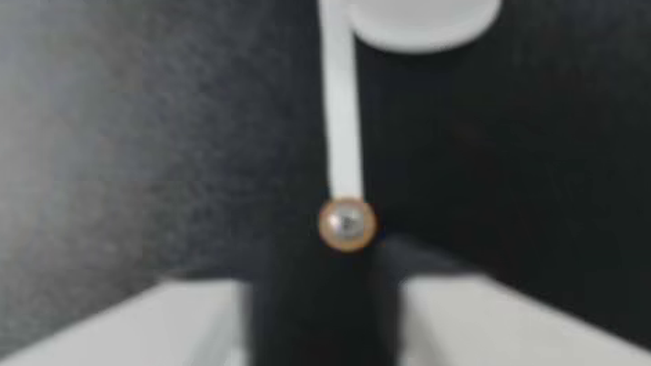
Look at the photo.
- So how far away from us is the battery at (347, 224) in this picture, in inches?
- Depth: 9 inches.
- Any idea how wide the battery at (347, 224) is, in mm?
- 15 millimeters
